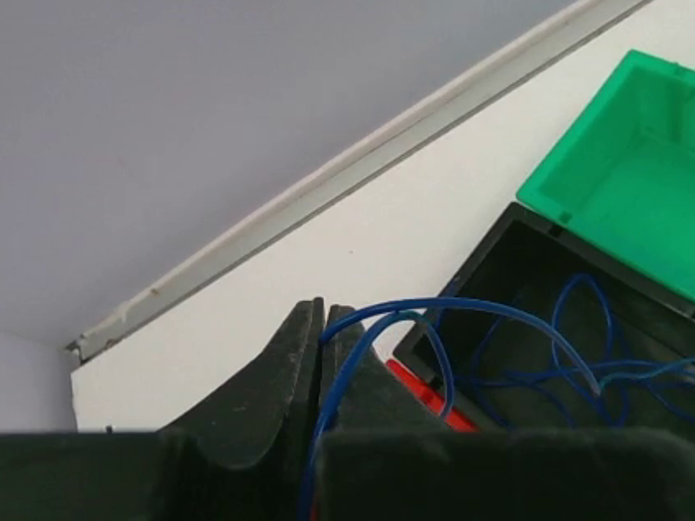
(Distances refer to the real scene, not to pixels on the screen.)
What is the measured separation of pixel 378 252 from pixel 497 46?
201 mm

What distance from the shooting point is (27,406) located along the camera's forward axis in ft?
1.843

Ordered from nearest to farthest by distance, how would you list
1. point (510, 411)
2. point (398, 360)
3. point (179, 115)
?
point (398, 360) → point (510, 411) → point (179, 115)

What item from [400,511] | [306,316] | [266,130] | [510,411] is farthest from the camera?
[266,130]

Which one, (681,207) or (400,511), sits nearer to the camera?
(400,511)

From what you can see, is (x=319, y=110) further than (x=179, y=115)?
Yes

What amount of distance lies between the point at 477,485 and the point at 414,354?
0.353m

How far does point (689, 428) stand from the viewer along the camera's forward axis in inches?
14.55

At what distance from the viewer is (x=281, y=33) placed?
44.8cm

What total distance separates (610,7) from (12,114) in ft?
1.492

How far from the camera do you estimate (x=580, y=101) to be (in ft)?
1.579

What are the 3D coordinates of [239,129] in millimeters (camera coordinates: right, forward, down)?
(-85, 506, -104)

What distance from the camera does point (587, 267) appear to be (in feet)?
1.194

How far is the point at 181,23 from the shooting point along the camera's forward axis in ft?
1.359

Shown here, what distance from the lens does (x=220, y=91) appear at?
0.469m

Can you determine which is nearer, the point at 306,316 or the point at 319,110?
the point at 306,316

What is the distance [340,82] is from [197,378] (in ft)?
0.887

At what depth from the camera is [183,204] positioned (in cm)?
55.3

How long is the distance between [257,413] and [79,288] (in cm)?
55.6

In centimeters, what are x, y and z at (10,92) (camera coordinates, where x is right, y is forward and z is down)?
(-21.6, 40.9, -10.8)

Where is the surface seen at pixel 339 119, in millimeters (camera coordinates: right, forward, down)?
(-7, 537, -119)

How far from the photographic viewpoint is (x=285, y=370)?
0.099 metres

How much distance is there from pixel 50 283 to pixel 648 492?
0.602m
